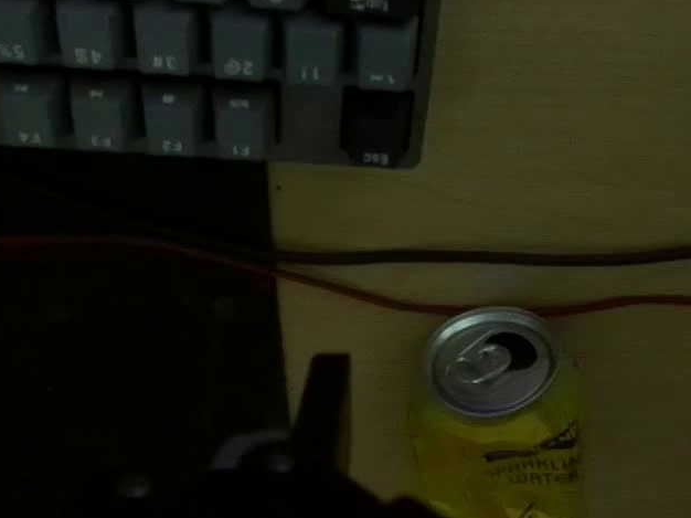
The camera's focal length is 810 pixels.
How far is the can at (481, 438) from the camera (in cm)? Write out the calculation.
Real size ~ 6.8 cm
Opposite edges: (410, 440), (582, 436)
Size in pixels = sqrt((582 - 410)**2 + (440 - 436)**2) = 172 px
Distance from the camera = focal length * real size / size in pixels = 810 * 6.8 / 172 = 32.0 cm
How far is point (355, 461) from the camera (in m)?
0.396
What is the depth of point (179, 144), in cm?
24.6
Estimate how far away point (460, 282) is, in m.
0.320
